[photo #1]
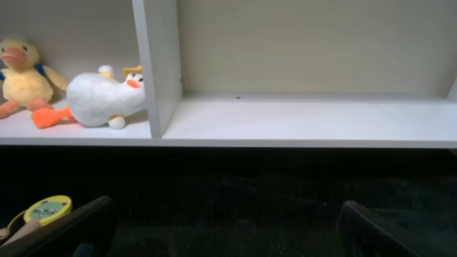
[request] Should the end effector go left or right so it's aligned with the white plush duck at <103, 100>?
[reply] left
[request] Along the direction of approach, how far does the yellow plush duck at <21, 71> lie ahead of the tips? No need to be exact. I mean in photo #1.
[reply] 29 centimeters
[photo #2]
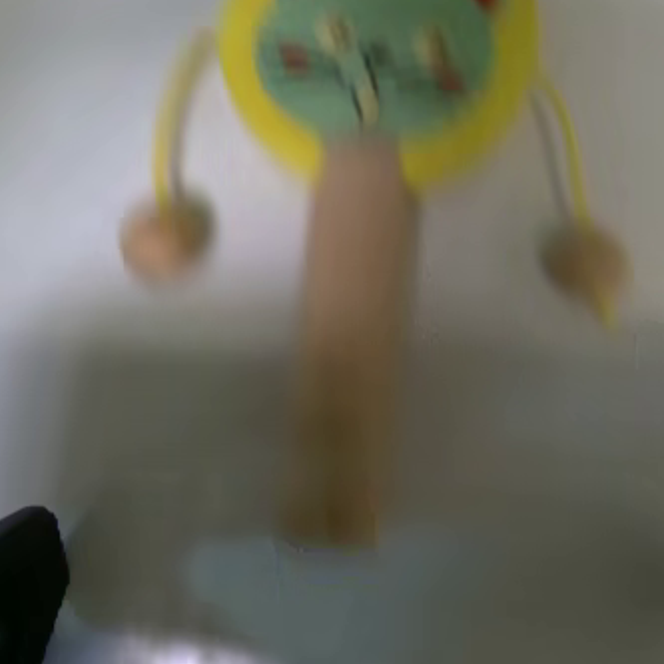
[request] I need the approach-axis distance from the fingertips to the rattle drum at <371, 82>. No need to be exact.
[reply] 5 centimeters
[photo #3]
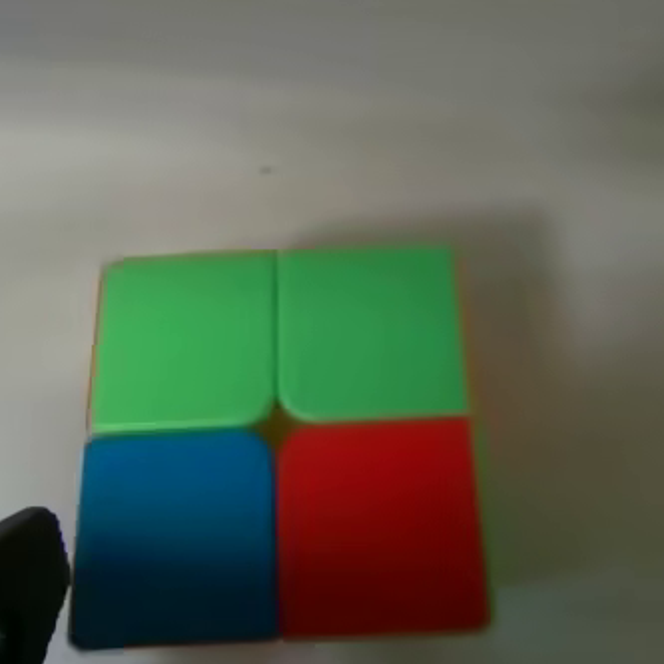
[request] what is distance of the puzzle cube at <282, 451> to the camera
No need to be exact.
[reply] 11 centimeters
